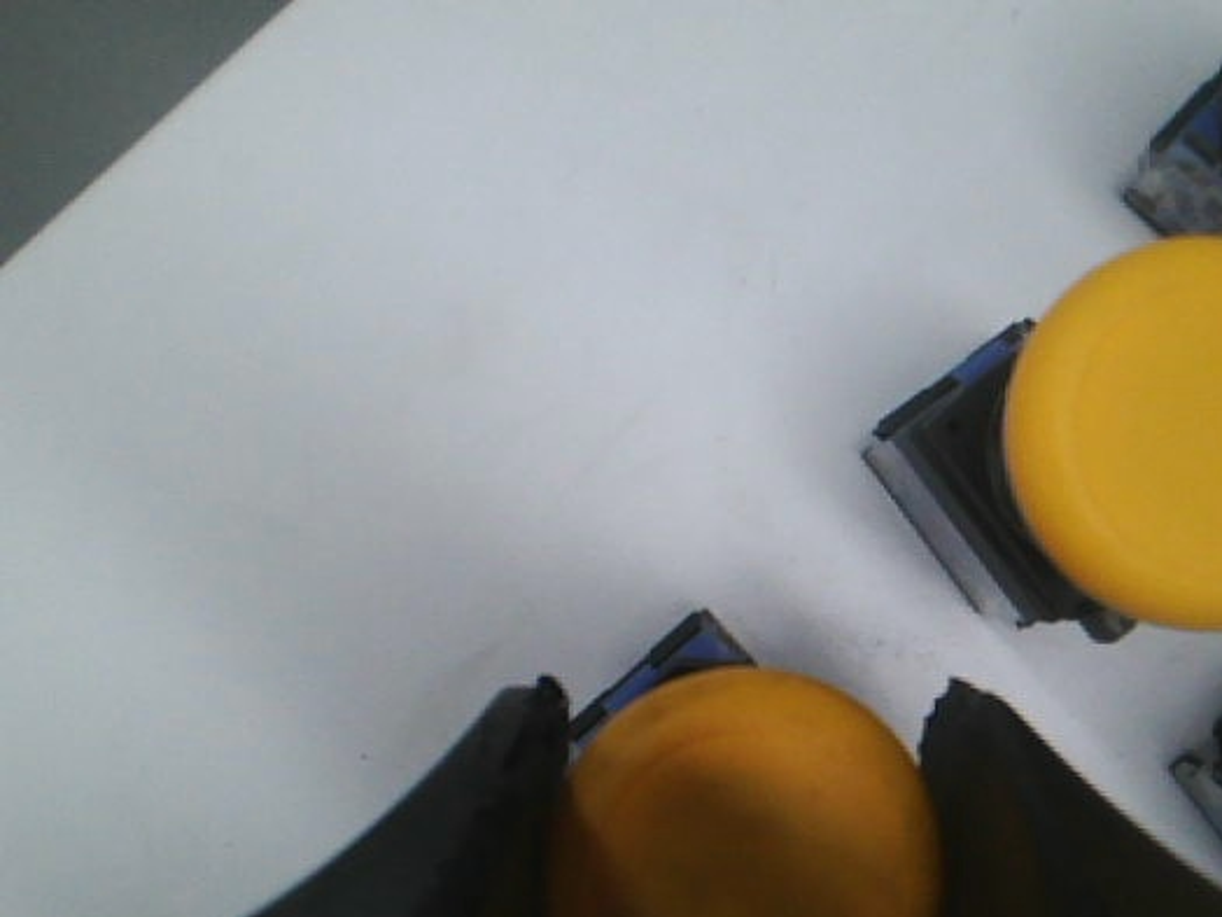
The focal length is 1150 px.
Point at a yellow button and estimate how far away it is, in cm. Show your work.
Pixel: (1204, 430)
Edges: (1202, 239), (1202, 628)
Apparent span = 628 − 239 = 389 px
Physical span ≈ 3.8 cm
Distance = focal length × physical span ÷ apparent span = 1150 × 3.8 ÷ 389 = 11.2 cm
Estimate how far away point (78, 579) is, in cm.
17.4
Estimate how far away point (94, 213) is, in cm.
17.7
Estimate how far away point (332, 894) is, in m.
0.075
